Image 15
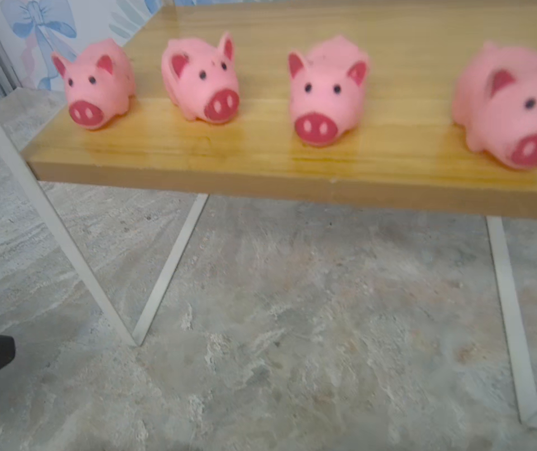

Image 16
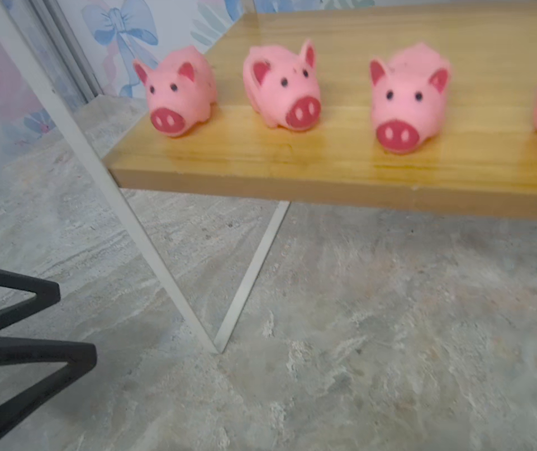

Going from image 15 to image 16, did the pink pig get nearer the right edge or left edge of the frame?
Right edge
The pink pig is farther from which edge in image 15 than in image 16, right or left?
Right
